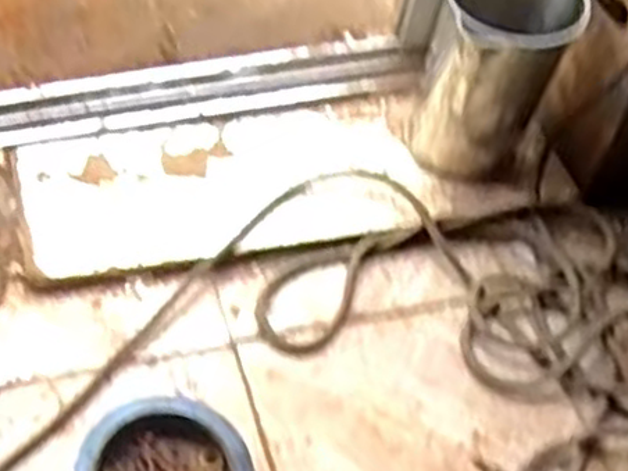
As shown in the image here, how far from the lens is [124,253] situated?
0.986 metres

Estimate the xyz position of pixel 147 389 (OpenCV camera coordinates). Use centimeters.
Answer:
(-17.0, 15.6, 90.2)

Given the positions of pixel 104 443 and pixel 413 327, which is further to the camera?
pixel 413 327

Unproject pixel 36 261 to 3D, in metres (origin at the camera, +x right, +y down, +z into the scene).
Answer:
(-0.306, 0.029, 0.964)

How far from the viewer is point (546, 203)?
112.2 centimetres

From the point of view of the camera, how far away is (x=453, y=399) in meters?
0.941

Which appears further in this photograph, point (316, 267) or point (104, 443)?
point (316, 267)

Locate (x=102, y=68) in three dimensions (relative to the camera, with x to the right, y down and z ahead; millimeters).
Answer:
(-276, -216, 1152)

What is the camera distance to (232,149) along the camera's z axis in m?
1.099

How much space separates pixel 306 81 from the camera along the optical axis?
1.177 meters

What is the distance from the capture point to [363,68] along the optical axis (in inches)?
47.27

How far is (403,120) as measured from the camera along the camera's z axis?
3.814 ft

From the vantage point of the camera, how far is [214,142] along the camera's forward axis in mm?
1105

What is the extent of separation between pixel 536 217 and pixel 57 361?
0.566 meters

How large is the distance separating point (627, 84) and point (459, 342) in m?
0.311

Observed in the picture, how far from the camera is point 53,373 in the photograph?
894 millimetres

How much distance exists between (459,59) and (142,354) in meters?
0.453

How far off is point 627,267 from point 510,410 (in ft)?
0.772

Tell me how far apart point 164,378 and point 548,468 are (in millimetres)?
377

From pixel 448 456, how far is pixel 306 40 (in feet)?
1.900
